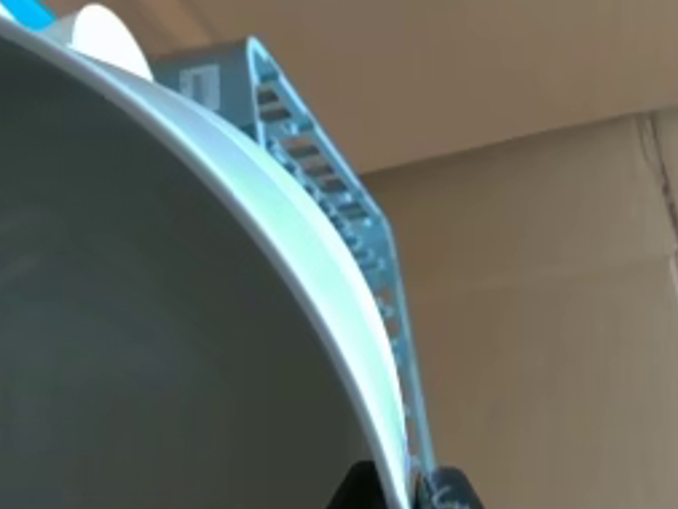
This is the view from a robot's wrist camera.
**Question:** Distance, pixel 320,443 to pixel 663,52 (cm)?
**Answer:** 95.8 centimetres

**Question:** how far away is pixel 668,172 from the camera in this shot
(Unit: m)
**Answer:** 1.148 metres

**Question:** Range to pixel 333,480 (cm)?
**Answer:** 12.7 centimetres

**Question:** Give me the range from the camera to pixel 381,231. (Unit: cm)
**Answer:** 98.2 centimetres

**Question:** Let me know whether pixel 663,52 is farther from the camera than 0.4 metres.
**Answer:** yep

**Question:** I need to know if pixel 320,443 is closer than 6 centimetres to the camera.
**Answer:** nope

